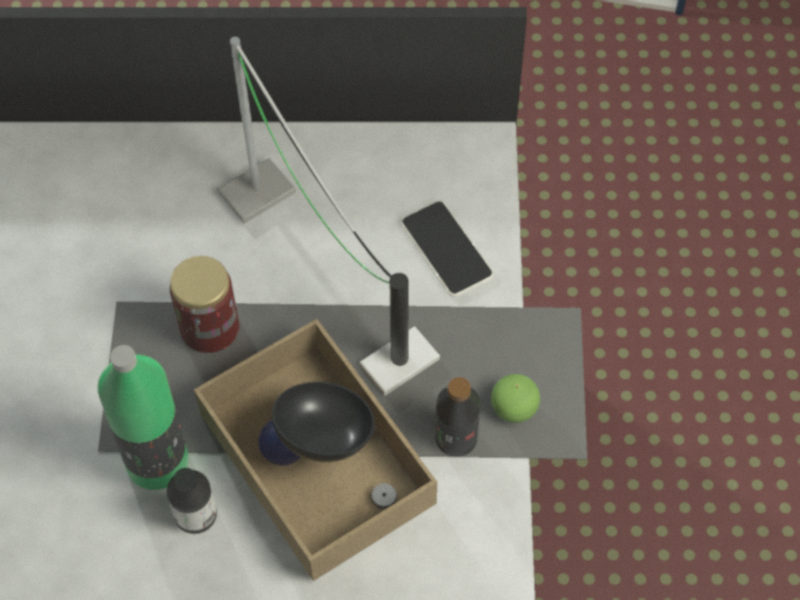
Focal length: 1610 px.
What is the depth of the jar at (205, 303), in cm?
221.7
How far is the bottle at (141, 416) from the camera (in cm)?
204.3
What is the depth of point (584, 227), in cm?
339.8
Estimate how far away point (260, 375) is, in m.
2.279
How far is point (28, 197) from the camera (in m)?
2.459
